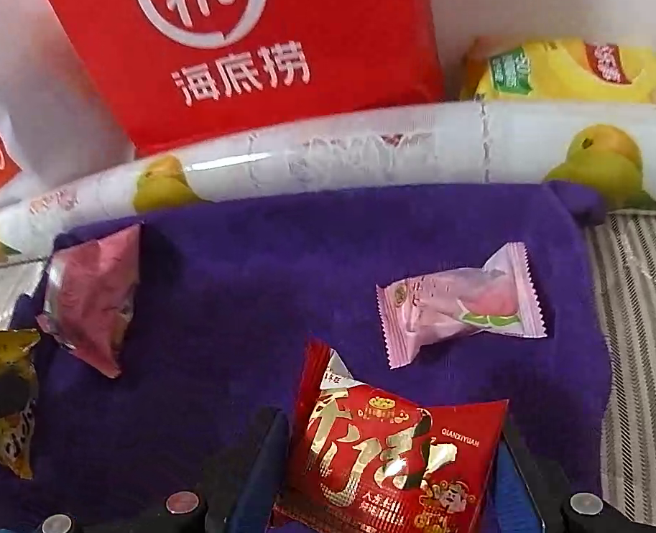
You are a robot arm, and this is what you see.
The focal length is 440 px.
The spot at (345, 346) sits 21 centimetres from the camera.
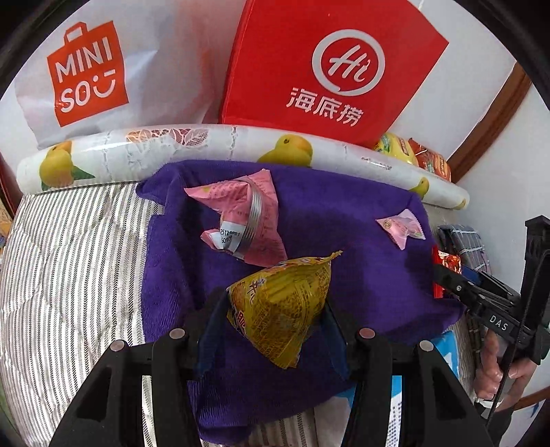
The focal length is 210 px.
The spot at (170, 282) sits 12 centimetres from the camera.
